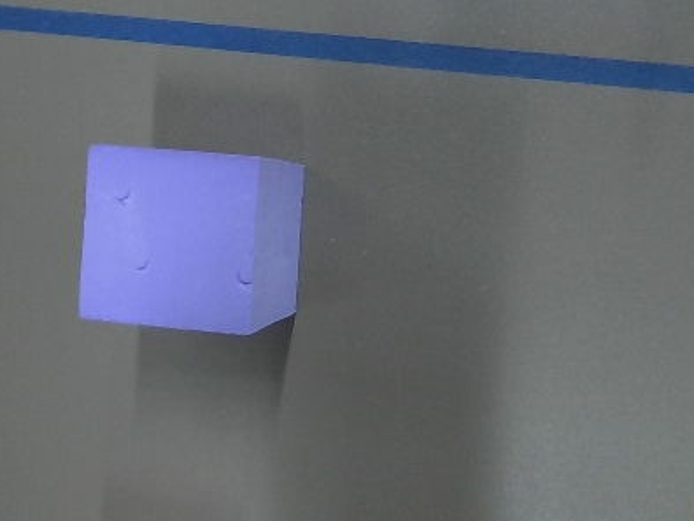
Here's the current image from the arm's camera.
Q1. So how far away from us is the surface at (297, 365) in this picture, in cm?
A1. About 33.4 cm

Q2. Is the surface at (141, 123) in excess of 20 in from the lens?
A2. No

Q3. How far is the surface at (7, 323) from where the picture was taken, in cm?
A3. About 35.8 cm

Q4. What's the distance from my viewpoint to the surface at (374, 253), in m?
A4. About 0.325 m

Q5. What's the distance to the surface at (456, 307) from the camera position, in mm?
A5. About 320 mm

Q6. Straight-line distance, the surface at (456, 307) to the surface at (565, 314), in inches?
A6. About 1.7 in

